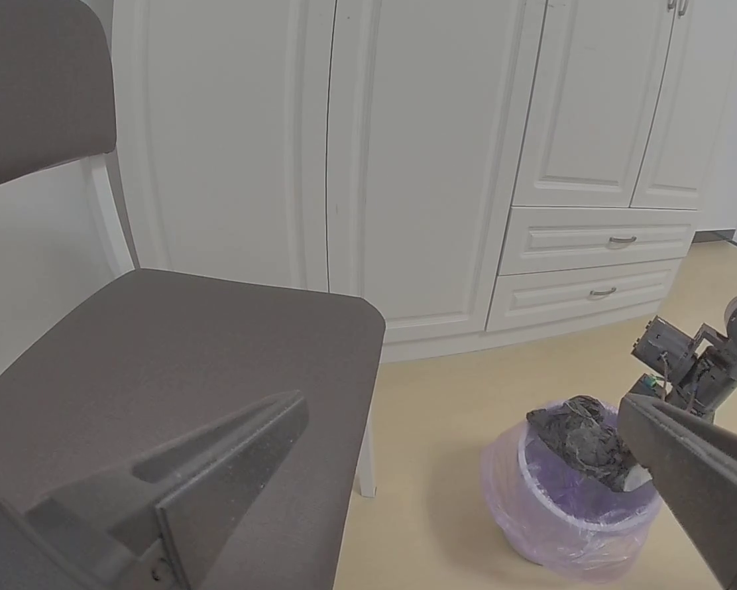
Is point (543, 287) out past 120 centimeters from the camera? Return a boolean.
false
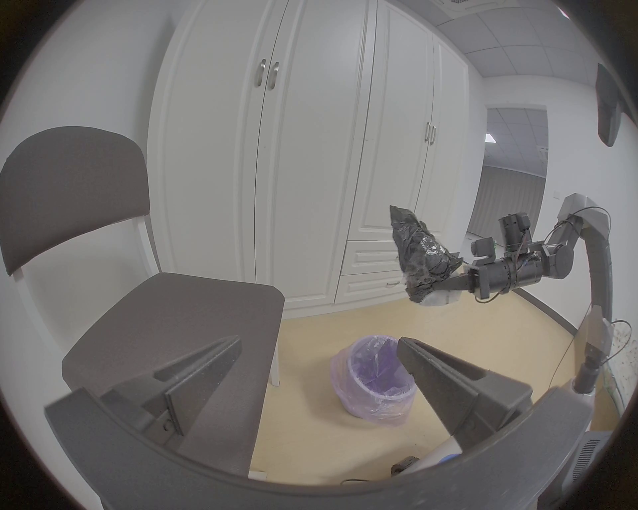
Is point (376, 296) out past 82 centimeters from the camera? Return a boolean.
true
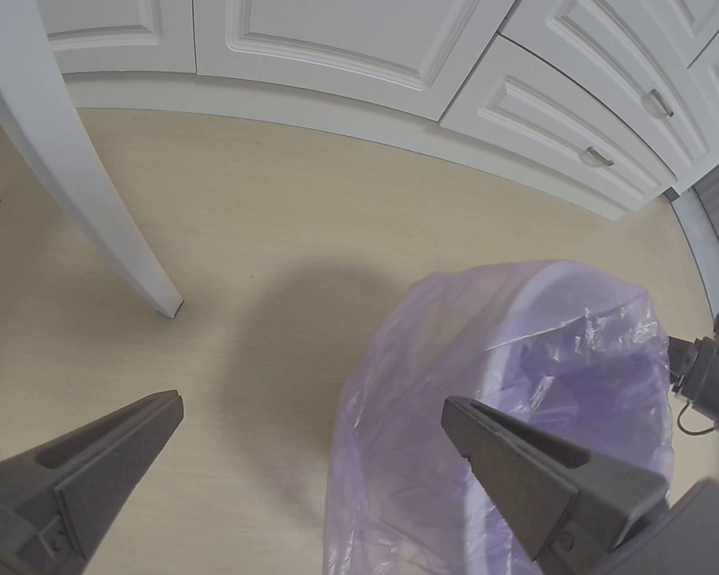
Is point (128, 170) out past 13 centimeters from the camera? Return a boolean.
true
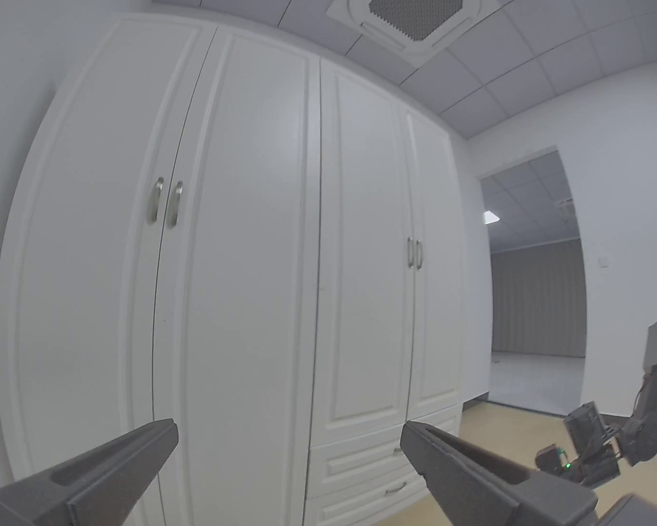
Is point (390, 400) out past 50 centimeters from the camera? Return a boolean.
true
